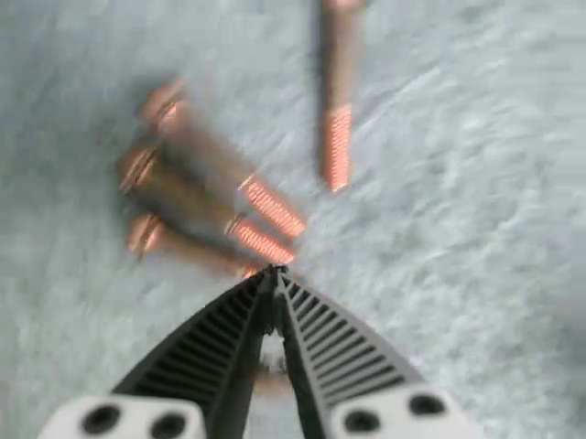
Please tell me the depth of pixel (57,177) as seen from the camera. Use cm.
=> 16.4
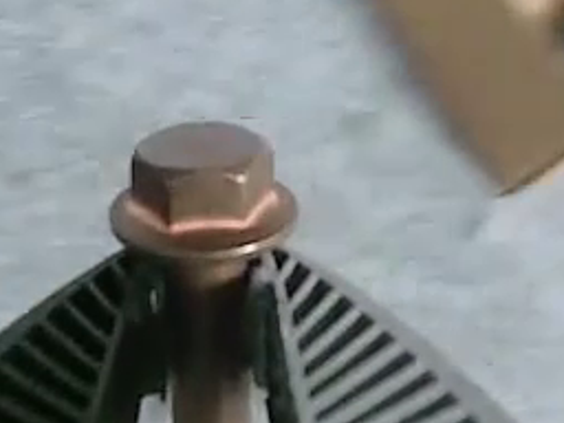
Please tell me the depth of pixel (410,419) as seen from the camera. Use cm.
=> 9.4
